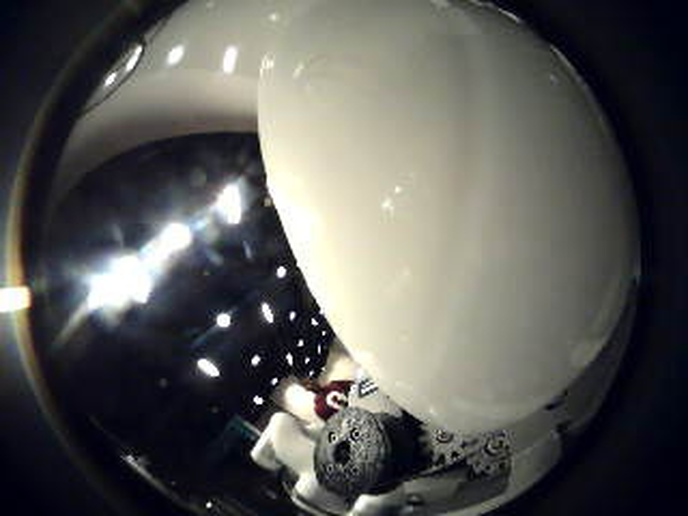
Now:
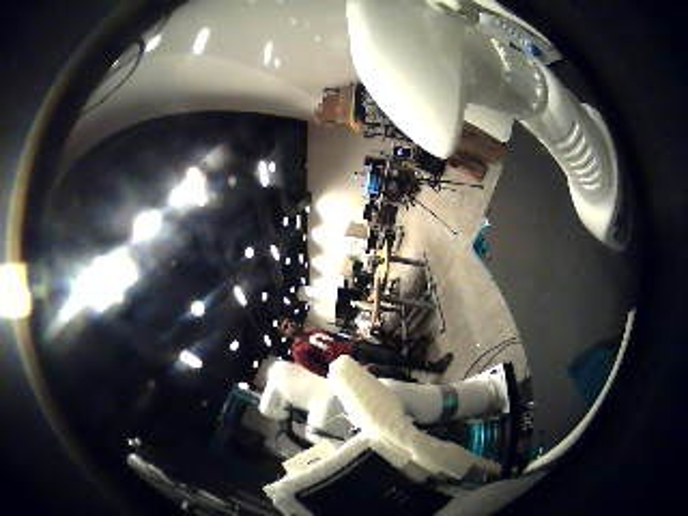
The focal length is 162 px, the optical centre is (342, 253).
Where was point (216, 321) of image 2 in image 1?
[237, 335]
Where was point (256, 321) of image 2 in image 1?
[281, 338]
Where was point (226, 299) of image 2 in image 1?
[250, 315]
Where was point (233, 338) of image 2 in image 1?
[254, 353]
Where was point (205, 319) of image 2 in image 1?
[228, 331]
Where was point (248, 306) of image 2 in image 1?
[274, 323]
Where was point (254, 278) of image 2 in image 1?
[283, 297]
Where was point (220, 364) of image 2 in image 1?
[238, 376]
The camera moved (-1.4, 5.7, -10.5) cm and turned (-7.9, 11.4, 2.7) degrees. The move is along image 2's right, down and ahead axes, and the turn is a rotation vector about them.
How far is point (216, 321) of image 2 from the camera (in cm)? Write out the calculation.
Same point in image 1: (237, 335)
Lens distortion: too large to triangulate
Depth ≈ 307.7 cm
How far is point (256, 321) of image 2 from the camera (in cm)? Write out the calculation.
Same point in image 1: (281, 338)
Lens distortion: too large to triangulate
Depth ≈ 462.6 cm
